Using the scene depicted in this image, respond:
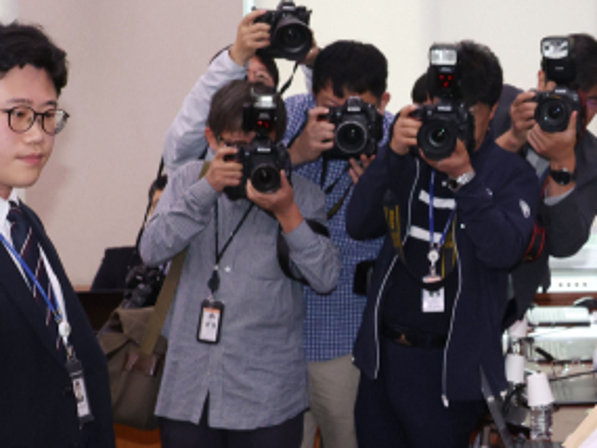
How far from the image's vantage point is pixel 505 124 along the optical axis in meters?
3.50

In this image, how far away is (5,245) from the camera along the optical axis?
1992 mm

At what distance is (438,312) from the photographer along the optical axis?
2.85 metres

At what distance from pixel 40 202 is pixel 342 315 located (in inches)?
88.9

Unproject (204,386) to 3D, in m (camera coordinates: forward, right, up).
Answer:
(2.86, -0.23, -0.41)

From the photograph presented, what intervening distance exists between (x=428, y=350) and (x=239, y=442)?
0.53 metres

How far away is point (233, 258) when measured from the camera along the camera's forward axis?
2926 millimetres

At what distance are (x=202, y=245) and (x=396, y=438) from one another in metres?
0.71

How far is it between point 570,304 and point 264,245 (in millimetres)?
1949

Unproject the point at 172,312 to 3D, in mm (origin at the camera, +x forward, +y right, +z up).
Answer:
(3041, -329, -237)

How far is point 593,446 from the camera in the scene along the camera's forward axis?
1640 millimetres

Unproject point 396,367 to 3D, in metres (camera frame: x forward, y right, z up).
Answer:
(2.86, 0.25, -0.37)

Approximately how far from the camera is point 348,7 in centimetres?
513

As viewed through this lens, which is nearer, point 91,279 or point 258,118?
point 258,118

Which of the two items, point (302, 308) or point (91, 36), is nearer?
point (302, 308)

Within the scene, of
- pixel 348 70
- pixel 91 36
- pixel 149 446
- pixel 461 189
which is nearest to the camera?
pixel 461 189

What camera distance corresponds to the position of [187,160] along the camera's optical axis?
126 inches

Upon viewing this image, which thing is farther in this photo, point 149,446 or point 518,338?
point 149,446

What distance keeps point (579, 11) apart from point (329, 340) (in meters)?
2.45

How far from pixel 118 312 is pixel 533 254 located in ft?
3.94

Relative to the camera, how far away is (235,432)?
2878 mm

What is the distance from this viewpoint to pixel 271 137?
2.89 m

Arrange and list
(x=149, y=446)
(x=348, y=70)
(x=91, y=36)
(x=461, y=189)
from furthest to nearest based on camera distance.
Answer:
(x=91, y=36)
(x=149, y=446)
(x=348, y=70)
(x=461, y=189)
